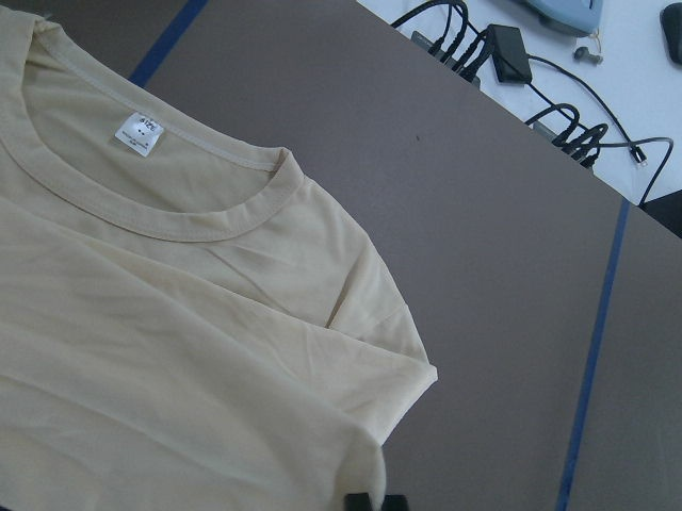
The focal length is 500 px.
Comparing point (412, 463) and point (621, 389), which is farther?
point (621, 389)

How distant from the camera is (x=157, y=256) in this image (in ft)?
0.952

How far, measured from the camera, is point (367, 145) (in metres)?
0.368

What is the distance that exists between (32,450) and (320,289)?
17.7 centimetres

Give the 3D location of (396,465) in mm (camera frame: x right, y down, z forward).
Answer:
(36, 133, 318)

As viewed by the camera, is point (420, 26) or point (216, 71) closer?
point (216, 71)

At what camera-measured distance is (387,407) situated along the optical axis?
304 millimetres

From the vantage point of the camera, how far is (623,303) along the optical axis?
1.434 ft

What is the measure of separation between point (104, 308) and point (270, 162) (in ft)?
0.463

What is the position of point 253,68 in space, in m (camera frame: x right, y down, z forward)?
(-0.061, -0.132, 0.345)

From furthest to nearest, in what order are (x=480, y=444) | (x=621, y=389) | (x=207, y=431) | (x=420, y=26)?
(x=420, y=26) > (x=621, y=389) > (x=480, y=444) > (x=207, y=431)

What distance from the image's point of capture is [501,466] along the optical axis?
34.8 cm

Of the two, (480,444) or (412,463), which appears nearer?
(412,463)

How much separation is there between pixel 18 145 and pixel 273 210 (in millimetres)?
147

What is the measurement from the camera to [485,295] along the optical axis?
0.378 metres

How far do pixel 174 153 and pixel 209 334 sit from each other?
12.6cm

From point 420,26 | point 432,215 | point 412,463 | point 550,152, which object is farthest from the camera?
point 420,26

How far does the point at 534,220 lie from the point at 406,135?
5.23 inches

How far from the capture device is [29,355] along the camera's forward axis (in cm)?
24.1

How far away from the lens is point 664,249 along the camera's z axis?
1.567ft

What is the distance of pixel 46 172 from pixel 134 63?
90 mm

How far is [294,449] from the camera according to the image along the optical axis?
9.08 inches

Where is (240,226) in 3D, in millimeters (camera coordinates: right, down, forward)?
(-64, -20, 314)
